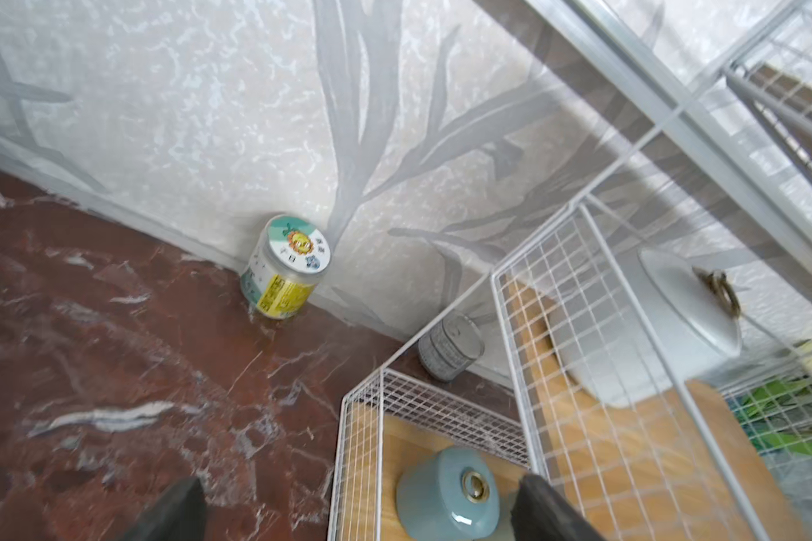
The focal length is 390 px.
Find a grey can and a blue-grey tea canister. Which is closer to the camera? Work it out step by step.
Grey can: at (451, 346), depth: about 52.0 cm
Blue-grey tea canister: at (448, 501), depth: about 34.7 cm
Comparison: 34.7 < 52.0
Closer to the camera: blue-grey tea canister
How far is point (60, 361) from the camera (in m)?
0.323
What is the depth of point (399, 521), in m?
0.395
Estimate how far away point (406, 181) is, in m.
0.423
